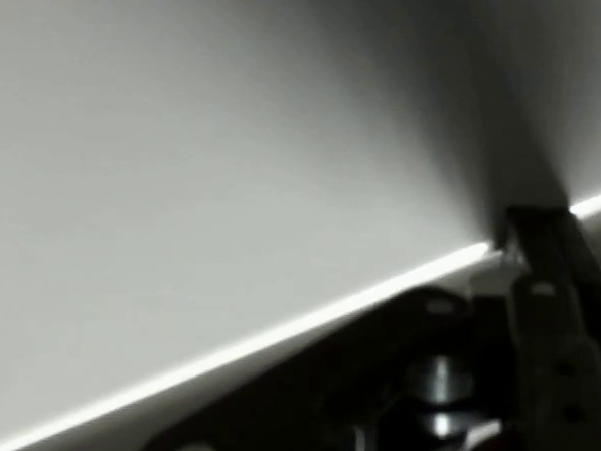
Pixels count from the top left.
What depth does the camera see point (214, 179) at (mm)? 173 mm
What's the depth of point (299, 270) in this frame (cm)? 17.3 cm
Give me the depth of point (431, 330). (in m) 0.112 m
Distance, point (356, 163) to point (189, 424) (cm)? 8.6 cm
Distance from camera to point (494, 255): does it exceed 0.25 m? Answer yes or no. no
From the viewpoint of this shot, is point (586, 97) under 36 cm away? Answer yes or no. yes
